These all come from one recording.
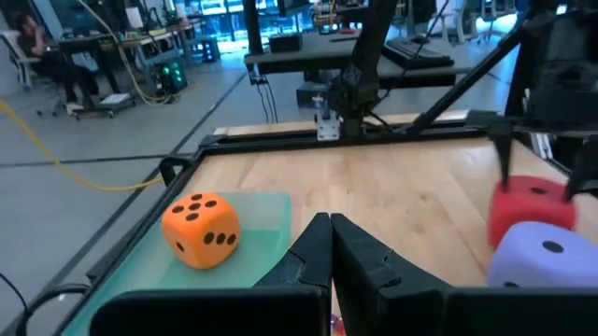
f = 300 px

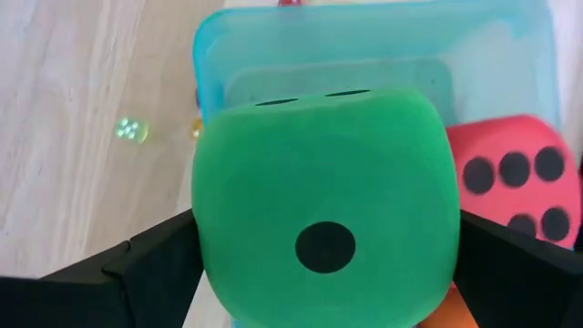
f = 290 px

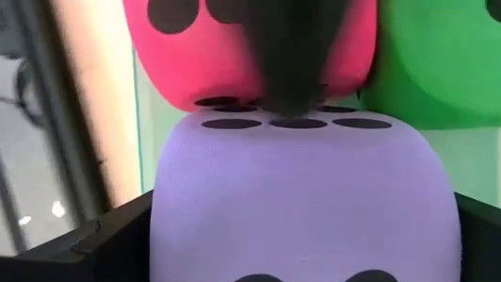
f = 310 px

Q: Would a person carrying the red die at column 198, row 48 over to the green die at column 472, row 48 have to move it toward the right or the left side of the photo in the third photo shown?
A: right
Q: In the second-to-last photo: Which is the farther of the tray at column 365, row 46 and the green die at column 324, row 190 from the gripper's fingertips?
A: the tray
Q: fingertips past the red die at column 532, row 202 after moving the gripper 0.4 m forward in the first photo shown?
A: yes
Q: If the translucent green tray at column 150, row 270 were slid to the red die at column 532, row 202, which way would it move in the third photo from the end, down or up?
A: up
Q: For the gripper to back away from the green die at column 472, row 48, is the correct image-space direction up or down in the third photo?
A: down
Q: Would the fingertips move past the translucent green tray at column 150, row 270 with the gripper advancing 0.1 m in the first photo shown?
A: no
